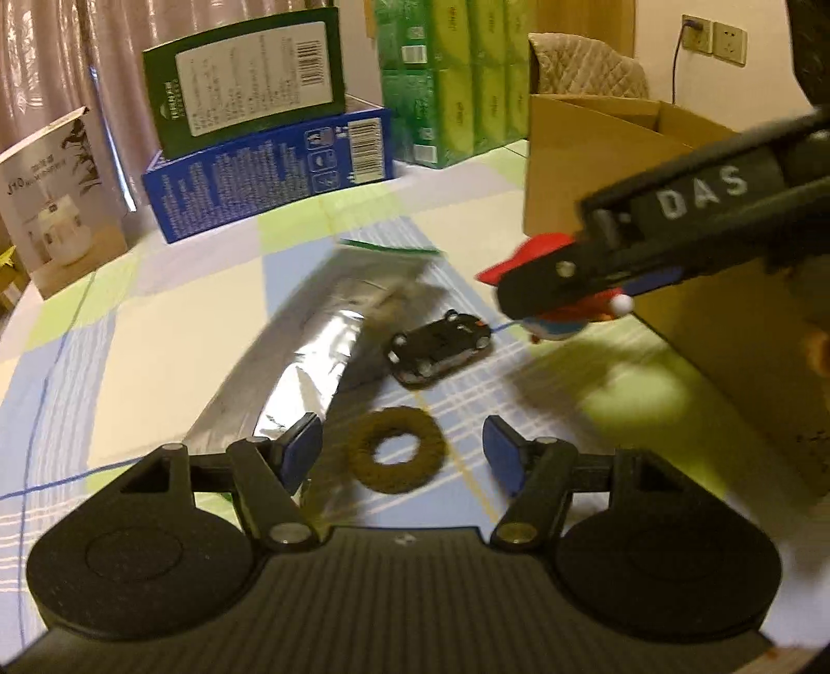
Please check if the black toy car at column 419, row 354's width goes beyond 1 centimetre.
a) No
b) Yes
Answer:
b
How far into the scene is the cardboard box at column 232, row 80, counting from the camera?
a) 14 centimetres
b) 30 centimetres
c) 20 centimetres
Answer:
b
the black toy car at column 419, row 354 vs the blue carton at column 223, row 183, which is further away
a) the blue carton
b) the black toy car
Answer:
a
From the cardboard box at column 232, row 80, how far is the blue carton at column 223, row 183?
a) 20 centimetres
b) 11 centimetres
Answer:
b
